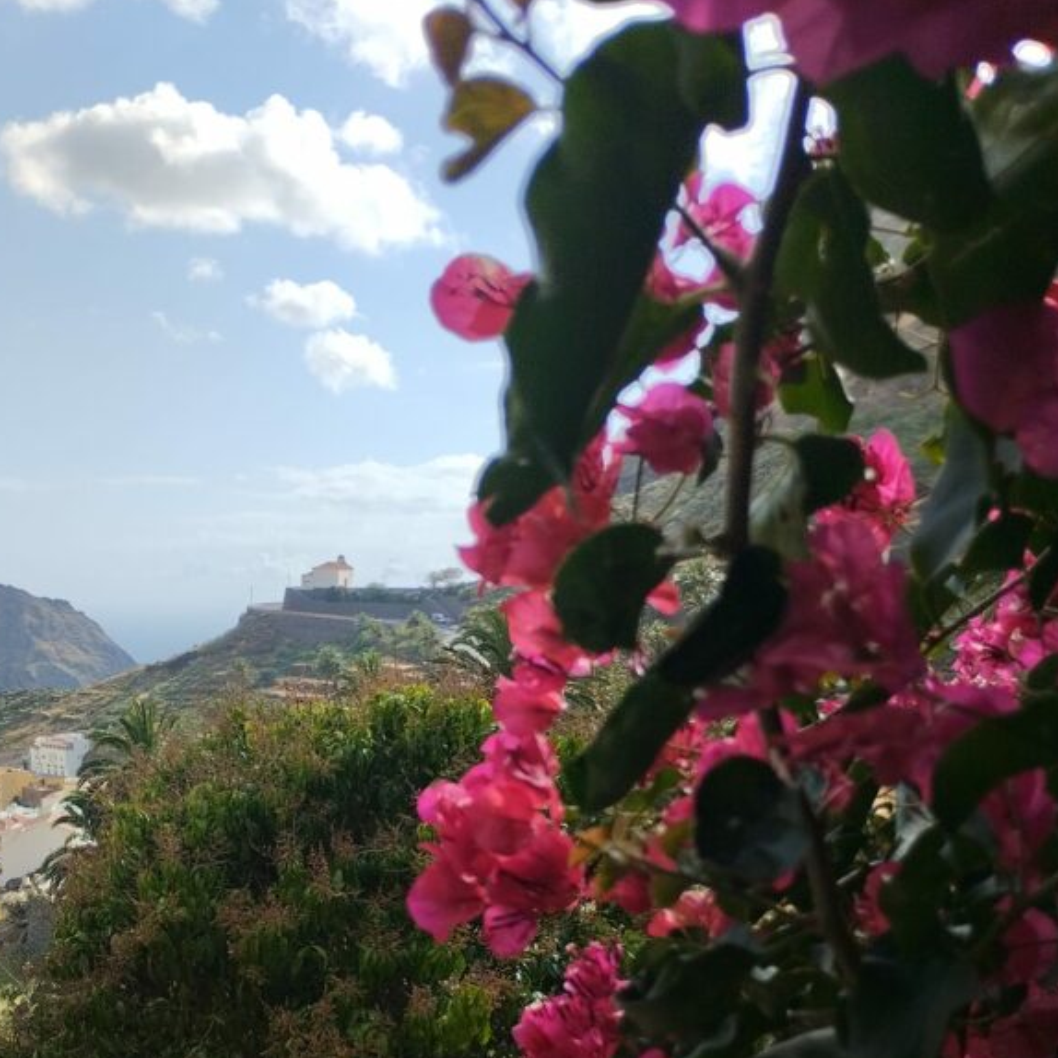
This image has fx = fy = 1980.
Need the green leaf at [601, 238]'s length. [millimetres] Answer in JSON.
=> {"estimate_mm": 99}
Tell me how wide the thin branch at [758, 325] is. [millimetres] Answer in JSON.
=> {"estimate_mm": 5}
